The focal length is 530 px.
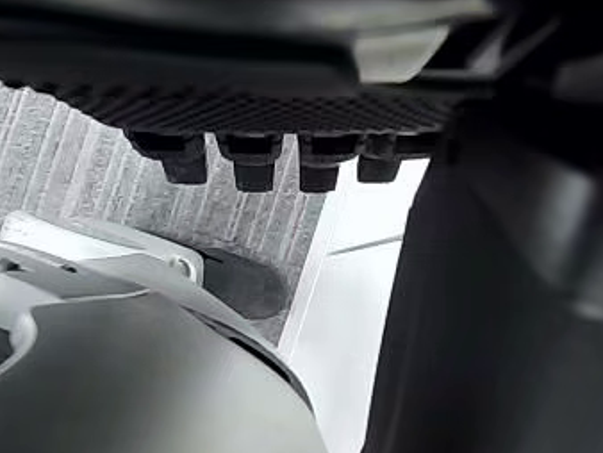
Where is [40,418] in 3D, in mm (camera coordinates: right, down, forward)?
(-31, 23, 61)

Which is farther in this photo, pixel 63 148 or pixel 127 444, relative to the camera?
pixel 63 148

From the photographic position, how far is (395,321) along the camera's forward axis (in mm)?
76

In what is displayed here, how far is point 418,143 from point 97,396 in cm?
6.4

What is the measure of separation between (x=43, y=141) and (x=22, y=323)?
0.573 meters

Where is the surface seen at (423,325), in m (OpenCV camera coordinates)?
(0.015, 0.012, 0.065)

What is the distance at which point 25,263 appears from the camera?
14.6cm

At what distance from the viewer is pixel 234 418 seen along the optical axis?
7.9cm

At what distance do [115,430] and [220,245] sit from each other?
55.8cm

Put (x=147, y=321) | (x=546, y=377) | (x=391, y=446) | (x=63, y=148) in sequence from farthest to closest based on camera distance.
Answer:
(x=63, y=148) > (x=147, y=321) > (x=391, y=446) > (x=546, y=377)

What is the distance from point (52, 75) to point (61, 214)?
579 millimetres

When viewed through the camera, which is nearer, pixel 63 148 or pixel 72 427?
pixel 72 427

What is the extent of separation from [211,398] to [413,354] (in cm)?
3.2

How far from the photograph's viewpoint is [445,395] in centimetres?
6.1

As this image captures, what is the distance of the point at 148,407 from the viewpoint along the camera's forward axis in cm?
7.2

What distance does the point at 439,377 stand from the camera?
0.062 metres

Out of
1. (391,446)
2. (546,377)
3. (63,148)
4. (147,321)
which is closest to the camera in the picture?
(546,377)

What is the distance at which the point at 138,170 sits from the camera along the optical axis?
61.3 centimetres

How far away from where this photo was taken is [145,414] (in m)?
0.071

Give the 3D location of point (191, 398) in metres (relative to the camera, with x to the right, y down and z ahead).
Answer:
(-0.016, 0.026, 0.078)

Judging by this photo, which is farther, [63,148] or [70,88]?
[63,148]

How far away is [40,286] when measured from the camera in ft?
0.392

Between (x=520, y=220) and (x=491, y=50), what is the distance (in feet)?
0.060
